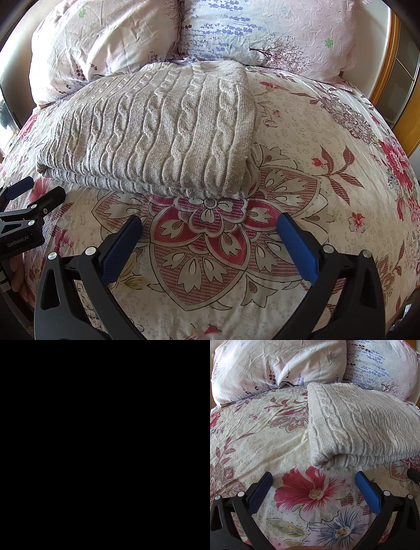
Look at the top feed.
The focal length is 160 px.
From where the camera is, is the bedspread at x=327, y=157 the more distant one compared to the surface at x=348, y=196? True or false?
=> true
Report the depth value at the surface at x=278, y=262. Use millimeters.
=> around 91 mm
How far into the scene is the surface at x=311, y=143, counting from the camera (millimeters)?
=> around 155 mm
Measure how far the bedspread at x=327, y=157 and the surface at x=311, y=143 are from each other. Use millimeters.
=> around 25 mm
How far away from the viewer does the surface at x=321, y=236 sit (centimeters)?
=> around 9.7 cm
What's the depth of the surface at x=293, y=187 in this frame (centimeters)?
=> around 12.5 cm
